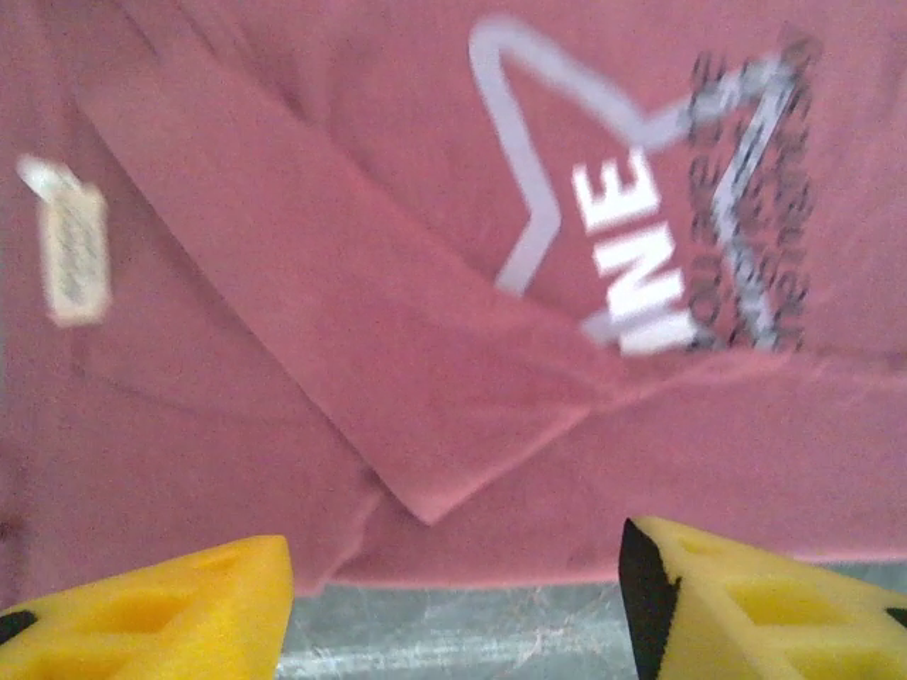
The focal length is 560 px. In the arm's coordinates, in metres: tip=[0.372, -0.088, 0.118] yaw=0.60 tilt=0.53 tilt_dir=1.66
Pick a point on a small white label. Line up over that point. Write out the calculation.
Small white label: pixel (68, 241)
Where the gripper would land: (375, 443)
Offset right in the image: about -0.094 m
Offset up in the image: about 0.068 m
Image right, in the arm's axes = (cos(yaw), sin(yaw)) = (cos(0.60), sin(0.60)) = (0.825, 0.565)
Image up, in the arm's axes = (-sin(yaw), cos(yaw)) = (-0.565, 0.825)
Move = offset right * image right + offset up * image up = -0.094 * (0.825, 0.565) + 0.068 * (-0.565, 0.825) = (-0.116, 0.003) m
Target = tip + move = (0.372, -0.088) + (-0.116, 0.003) = (0.256, -0.085) m
Distance to move = sqrt((-0.116)^2 + 0.003^2) = 0.116 m
Lined up to begin with (within 0.02 m)? 0.116 >= 0.02, so no
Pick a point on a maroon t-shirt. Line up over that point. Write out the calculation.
Maroon t-shirt: pixel (355, 354)
Where the gripper would land: (375, 443)
Offset right in the image: about -0.007 m
Offset up in the image: about 0.031 m
Image right, in the arm's axes = (cos(yaw), sin(yaw)) = (cos(0.60), sin(0.60)) = (0.825, 0.565)
Image up, in the arm's axes = (-sin(yaw), cos(yaw)) = (-0.565, 0.825)
Move = offset right * image right + offset up * image up = -0.007 * (0.825, 0.565) + 0.031 * (-0.565, 0.825) = (-0.023, 0.022) m
Target = tip + move = (0.372, -0.088) + (-0.023, 0.022) = (0.349, -0.066) m
Distance to move = sqrt((-0.023)^2 + 0.022^2) = 0.032 m
Lined up to begin with (within 0.02 m)? 0.032 >= 0.02, so no
